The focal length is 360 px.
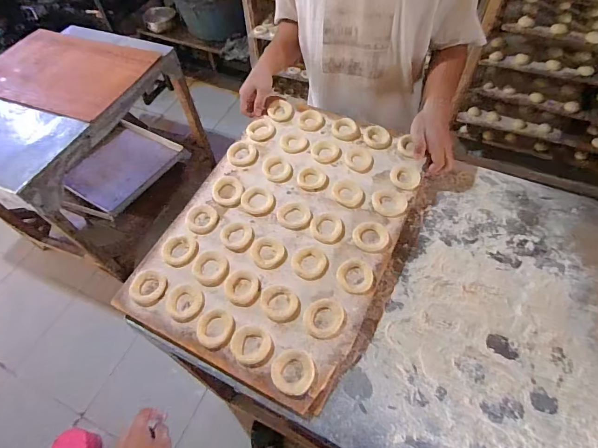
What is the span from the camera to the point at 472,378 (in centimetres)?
56.9

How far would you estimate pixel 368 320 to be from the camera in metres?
0.621

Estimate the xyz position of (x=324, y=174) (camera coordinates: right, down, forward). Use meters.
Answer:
(0.054, -0.107, 0.763)

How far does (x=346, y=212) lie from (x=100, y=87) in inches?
45.71

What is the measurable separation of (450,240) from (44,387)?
177.5 cm

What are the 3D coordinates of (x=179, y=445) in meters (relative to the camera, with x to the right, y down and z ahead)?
(-0.481, 0.893, 1.433)

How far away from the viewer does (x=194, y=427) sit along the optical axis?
56.63 inches

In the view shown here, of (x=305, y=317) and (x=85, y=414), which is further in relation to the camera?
(x=85, y=414)

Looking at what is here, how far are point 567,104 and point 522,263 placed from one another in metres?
1.164

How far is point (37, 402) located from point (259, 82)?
5.407ft

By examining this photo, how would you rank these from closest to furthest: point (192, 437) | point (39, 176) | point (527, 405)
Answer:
point (527, 405) < point (39, 176) < point (192, 437)

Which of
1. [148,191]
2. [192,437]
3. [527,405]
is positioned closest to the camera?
[527,405]

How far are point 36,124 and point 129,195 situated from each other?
1.583ft

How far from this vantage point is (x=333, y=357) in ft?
1.886

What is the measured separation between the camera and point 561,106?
1467 mm

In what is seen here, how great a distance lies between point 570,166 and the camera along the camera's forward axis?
1.604 m

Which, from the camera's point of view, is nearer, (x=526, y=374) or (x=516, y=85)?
(x=526, y=374)

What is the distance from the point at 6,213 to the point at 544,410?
6.751 ft

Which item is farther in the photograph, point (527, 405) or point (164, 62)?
point (164, 62)

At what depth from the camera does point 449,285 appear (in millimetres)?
648

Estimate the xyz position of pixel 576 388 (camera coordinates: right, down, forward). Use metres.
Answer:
(0.428, 0.254, 0.550)

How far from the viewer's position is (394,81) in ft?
2.797

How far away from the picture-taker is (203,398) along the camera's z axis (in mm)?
1449
